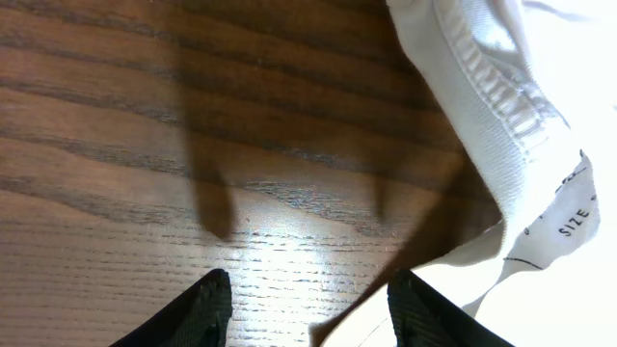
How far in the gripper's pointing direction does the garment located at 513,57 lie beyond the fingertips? About 1.0 in
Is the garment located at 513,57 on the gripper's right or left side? Right
